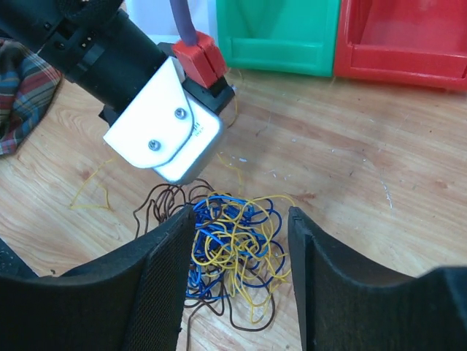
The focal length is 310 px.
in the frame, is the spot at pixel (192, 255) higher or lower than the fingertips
Lower.
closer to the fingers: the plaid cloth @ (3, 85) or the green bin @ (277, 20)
The green bin.
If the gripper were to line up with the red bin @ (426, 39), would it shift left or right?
Right.
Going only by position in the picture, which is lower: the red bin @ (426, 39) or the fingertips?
The fingertips.
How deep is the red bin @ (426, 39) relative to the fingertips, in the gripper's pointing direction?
21.7 cm.
